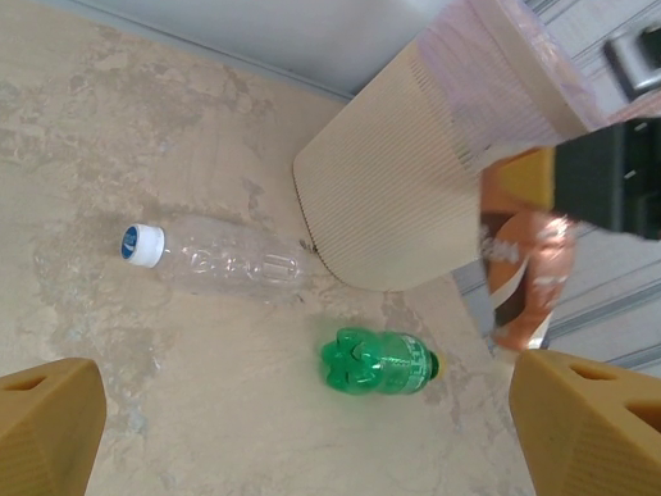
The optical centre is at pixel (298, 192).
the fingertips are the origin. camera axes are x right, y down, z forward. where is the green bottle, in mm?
86, 126, 376

